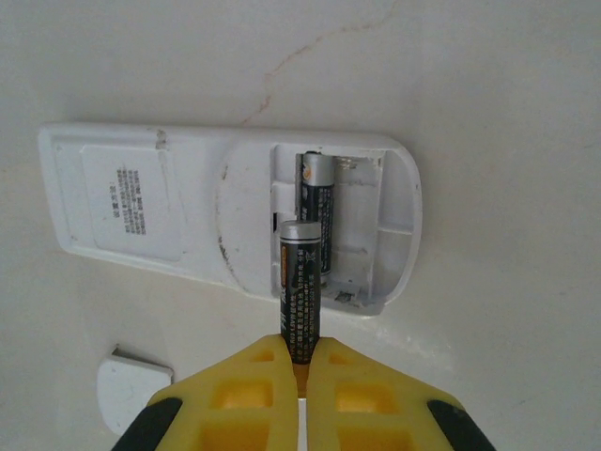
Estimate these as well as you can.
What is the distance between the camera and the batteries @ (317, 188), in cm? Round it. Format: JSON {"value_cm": 11}
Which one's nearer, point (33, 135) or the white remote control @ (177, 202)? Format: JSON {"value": "white remote control @ (177, 202)"}
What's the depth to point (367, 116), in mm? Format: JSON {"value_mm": 112}
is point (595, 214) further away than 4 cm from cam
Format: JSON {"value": true}
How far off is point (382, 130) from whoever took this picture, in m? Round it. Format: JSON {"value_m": 0.11}
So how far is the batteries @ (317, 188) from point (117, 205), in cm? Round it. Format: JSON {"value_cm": 8}
